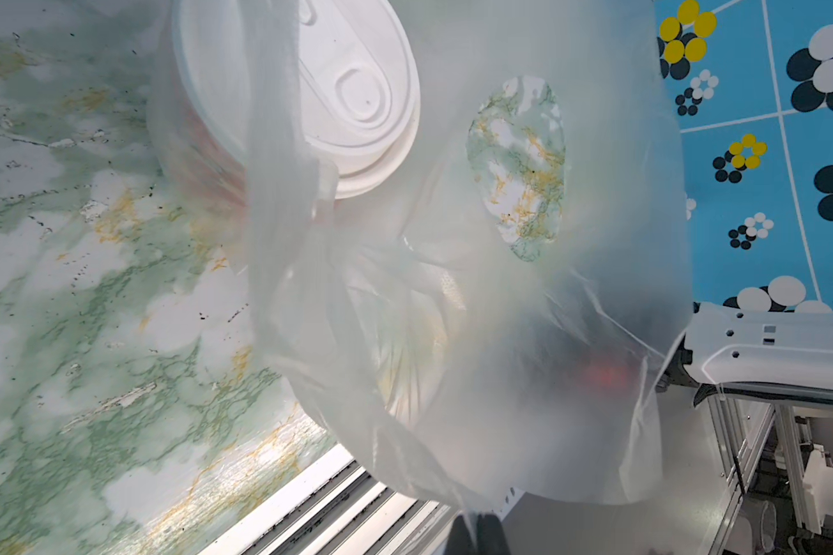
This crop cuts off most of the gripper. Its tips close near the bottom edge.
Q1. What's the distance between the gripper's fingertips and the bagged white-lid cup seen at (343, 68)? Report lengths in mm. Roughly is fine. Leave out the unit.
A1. 160

